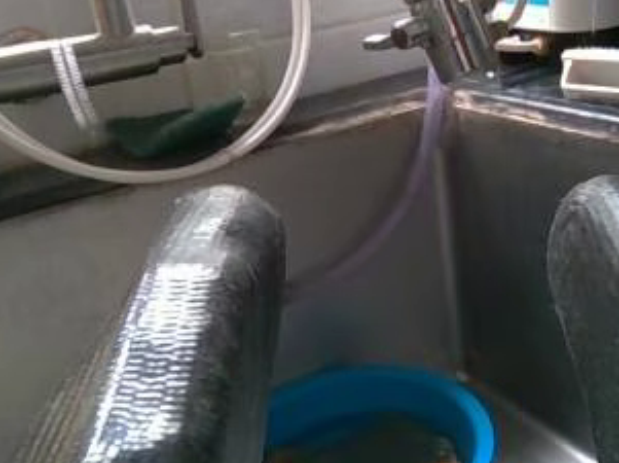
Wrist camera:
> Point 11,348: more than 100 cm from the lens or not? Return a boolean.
false
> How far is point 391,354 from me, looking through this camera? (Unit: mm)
596 mm
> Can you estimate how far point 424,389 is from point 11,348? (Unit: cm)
25.0 cm
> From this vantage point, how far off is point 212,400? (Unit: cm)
6.3 cm
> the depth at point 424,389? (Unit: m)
0.541 m
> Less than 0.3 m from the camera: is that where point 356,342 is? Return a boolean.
false
